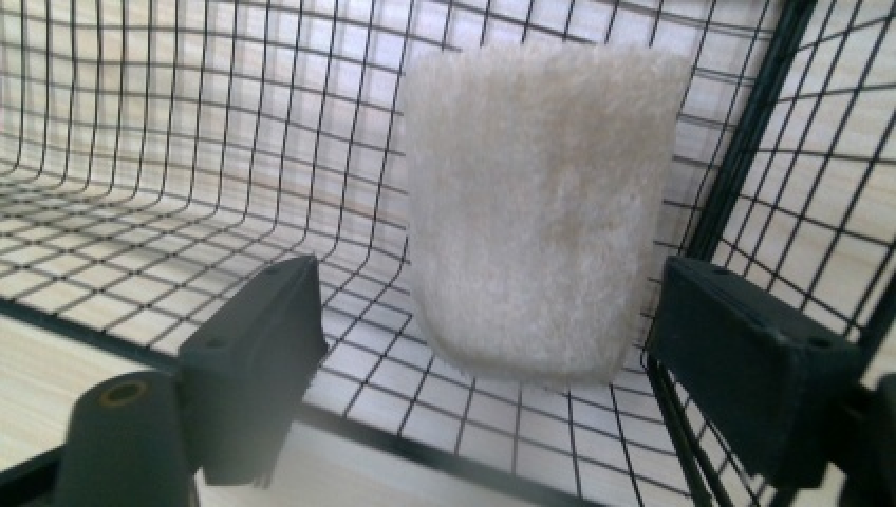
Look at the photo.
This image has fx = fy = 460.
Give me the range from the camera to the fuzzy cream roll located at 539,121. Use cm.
8.8cm.

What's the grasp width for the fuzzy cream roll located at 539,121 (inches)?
2.2in.

